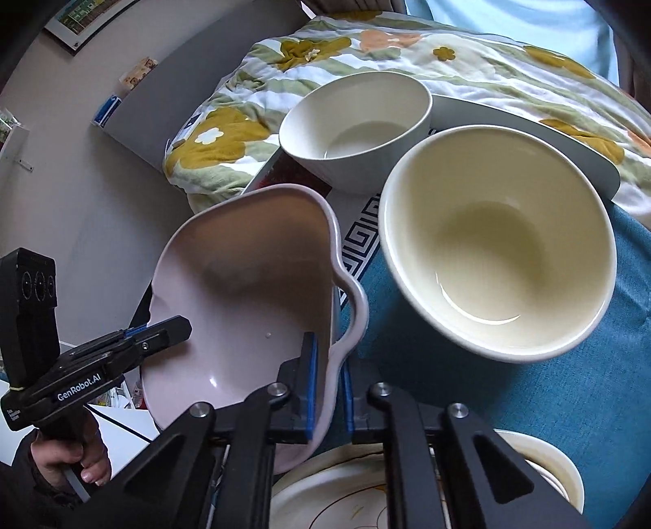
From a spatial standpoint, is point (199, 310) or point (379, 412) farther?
point (199, 310)

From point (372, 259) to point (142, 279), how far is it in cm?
98.1

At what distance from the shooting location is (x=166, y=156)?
53.6cm

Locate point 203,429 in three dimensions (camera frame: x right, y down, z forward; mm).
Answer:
(-35, 44, 56)

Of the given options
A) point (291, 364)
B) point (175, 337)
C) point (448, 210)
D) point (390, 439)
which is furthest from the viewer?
point (175, 337)

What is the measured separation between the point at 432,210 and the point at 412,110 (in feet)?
0.299

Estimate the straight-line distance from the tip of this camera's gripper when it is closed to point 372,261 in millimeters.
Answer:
55

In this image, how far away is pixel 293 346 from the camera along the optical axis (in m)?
0.149

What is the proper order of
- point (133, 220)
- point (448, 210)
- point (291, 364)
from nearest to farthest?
point (291, 364) → point (448, 210) → point (133, 220)

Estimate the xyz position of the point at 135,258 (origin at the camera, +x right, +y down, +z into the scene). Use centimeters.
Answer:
(-70.5, -7.1, 72.5)

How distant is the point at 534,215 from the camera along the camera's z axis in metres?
0.092

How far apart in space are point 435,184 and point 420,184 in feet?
0.033

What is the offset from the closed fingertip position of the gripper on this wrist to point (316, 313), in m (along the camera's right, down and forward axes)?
(-0.007, -0.015, 0.018)

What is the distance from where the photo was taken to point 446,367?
0.109 meters

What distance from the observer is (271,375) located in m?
0.144

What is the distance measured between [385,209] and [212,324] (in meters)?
0.144

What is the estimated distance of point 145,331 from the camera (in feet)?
0.374

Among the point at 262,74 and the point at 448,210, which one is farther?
the point at 262,74

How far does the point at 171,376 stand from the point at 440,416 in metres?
0.157

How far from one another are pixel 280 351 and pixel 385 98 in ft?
0.643

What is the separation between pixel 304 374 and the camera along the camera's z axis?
0.086m

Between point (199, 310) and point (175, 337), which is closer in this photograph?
point (175, 337)

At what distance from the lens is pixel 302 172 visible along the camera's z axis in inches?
8.00

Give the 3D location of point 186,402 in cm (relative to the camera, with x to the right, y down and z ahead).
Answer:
(-9.3, 8.3, 13.1)

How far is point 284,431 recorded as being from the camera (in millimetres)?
63

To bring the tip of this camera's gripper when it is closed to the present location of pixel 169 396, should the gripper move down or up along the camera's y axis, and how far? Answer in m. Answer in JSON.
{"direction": "down", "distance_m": 0.041}

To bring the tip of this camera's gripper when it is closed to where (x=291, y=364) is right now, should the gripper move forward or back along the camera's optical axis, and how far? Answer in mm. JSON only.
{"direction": "back", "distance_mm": 36}
